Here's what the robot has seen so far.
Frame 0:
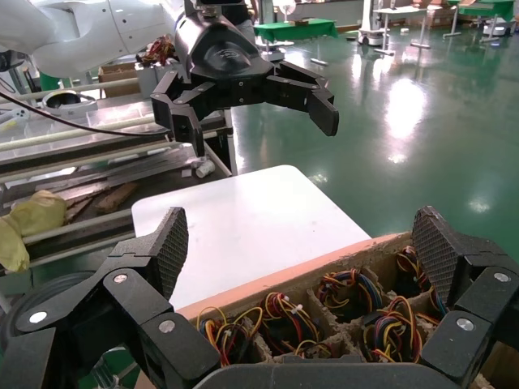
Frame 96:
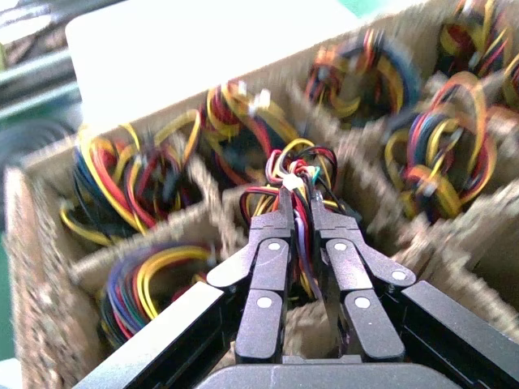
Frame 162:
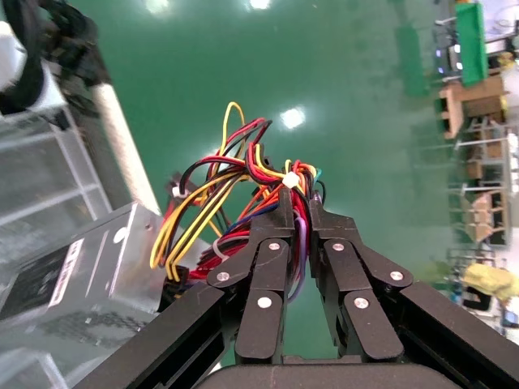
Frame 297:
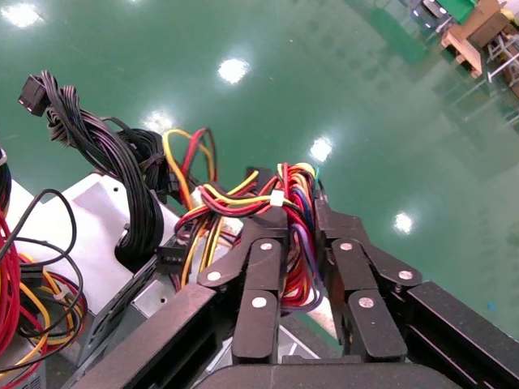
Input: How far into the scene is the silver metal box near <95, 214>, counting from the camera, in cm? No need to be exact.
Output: 22
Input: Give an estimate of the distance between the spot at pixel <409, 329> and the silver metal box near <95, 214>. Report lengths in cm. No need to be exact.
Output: 19
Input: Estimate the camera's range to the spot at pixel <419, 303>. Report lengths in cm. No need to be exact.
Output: 9
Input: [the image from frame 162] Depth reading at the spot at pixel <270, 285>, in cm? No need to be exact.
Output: 10
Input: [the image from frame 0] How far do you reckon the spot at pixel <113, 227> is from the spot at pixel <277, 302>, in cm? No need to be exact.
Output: 130
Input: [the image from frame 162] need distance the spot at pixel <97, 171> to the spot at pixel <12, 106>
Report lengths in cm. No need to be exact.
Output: 18
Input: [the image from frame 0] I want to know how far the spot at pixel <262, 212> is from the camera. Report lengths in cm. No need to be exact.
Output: 106
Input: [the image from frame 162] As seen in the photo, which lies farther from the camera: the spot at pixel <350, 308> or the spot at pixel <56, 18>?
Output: spot at pixel <56, 18>
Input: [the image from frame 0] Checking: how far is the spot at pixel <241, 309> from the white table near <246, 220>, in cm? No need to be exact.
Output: 60
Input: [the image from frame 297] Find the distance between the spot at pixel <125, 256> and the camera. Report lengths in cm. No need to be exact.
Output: 22
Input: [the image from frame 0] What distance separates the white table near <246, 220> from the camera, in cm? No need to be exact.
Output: 104
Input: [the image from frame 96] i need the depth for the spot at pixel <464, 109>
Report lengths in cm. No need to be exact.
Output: 23
